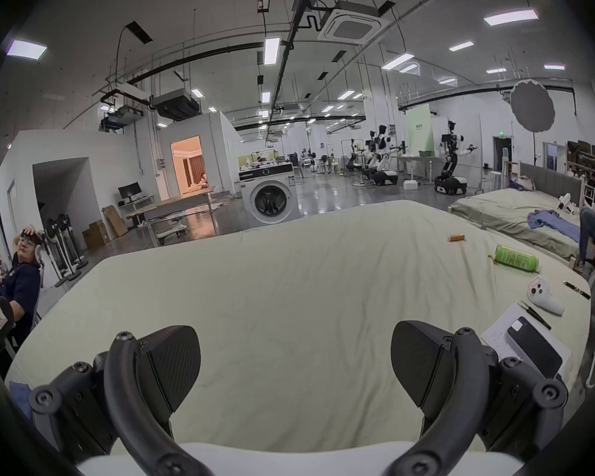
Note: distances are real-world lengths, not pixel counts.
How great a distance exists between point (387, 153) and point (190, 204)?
4.474m

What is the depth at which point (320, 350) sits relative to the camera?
1.019 ft

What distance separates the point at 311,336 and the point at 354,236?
1.469 ft

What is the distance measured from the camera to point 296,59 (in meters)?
5.626

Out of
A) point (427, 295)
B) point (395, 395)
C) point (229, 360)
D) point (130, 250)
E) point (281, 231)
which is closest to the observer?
point (395, 395)

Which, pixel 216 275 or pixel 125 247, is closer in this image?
pixel 216 275

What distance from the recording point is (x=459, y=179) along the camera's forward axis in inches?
116.73

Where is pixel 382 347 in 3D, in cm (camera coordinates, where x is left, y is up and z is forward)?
(-14.6, -19.0, 28.9)

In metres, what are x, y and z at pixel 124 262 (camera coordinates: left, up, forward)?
(0.913, -0.134, 0.779)

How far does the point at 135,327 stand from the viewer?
1.218 feet

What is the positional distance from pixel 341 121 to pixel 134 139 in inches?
307.95

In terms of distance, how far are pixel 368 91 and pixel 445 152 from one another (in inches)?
160.97

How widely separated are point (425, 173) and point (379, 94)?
332.3cm

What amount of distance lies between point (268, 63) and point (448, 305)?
5.285 metres

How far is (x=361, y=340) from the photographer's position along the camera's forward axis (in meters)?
0.313

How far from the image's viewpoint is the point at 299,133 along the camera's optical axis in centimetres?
733.5

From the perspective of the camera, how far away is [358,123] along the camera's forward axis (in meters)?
7.172

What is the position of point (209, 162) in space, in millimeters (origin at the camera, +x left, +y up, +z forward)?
(2995, 2557, 5970)

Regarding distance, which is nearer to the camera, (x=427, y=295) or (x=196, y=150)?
(x=427, y=295)

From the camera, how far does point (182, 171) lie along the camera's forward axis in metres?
6.184

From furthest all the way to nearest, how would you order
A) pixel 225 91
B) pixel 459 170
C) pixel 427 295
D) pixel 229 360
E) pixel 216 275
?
pixel 225 91, pixel 459 170, pixel 216 275, pixel 427 295, pixel 229 360

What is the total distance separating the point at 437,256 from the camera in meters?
0.493

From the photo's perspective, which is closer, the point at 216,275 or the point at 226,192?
the point at 216,275
